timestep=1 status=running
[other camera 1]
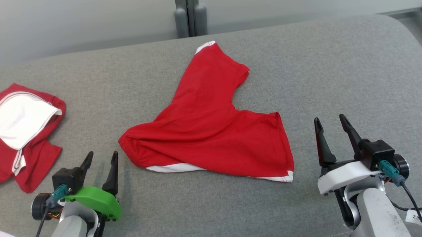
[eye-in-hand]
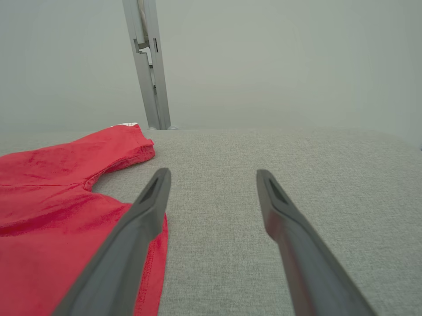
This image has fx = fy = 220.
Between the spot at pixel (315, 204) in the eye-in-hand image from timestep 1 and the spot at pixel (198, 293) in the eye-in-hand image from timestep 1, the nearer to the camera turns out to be the spot at pixel (198, 293) in the eye-in-hand image from timestep 1.
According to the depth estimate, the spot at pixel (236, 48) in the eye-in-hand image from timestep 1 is 60 cm from the camera.
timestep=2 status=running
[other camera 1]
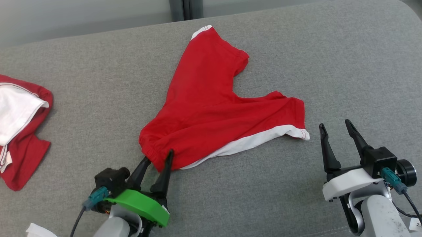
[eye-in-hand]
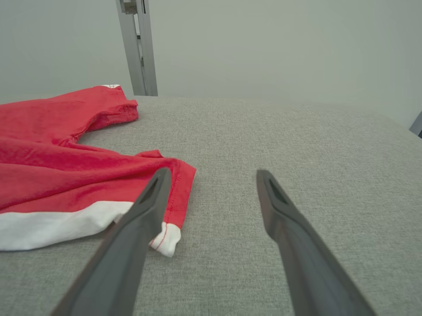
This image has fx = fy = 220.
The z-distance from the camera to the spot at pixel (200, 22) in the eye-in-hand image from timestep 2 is 56 cm.
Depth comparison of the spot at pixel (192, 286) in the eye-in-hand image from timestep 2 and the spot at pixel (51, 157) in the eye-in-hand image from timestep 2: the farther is the spot at pixel (51, 157) in the eye-in-hand image from timestep 2.
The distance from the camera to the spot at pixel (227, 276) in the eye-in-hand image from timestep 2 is 15 cm.
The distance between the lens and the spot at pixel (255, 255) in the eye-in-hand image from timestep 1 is 19 cm.
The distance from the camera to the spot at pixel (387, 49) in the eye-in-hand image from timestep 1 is 60 cm.
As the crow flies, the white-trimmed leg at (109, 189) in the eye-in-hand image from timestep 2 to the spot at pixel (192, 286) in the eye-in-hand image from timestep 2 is 10 cm.
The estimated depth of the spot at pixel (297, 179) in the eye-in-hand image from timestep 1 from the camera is 28 cm.
